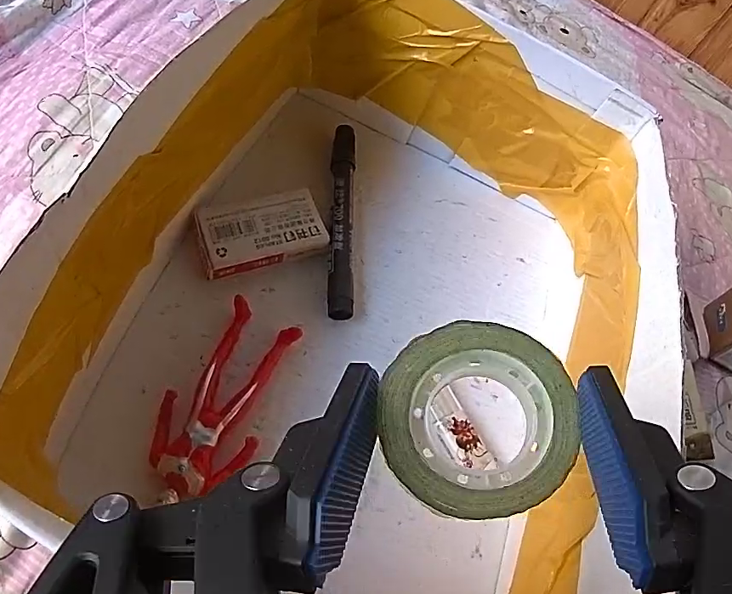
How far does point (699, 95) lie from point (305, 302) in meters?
0.623

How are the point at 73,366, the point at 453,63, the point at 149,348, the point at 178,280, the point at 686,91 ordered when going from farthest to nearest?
1. the point at 686,91
2. the point at 453,63
3. the point at 178,280
4. the point at 149,348
5. the point at 73,366

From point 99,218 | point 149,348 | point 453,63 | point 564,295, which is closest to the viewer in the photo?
point 99,218

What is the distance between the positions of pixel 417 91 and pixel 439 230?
3.64 inches

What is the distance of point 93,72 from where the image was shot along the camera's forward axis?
1.044 ft

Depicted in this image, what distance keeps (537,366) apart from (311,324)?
0.579 feet

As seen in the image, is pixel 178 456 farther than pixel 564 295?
No

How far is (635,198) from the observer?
0.258 metres

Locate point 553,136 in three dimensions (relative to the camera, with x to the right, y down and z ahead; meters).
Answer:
(0.119, -0.104, 0.309)

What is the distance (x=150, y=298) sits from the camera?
260 millimetres

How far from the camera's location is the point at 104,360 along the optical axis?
23.3cm

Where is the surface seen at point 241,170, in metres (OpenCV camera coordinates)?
(-0.080, -0.076, 0.313)

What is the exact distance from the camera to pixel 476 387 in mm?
287

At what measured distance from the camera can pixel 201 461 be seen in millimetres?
218

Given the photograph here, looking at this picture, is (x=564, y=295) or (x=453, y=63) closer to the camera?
(x=453, y=63)

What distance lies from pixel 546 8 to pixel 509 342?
0.587 metres

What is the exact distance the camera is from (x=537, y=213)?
14.33 inches

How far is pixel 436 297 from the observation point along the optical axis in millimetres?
308

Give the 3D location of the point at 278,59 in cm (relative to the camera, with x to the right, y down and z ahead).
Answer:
(-5.8, -13.9, 28.8)

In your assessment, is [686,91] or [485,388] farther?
[686,91]

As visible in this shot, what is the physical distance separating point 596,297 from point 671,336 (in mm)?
89

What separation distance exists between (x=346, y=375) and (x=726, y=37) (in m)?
0.744

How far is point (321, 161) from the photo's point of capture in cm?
33.2
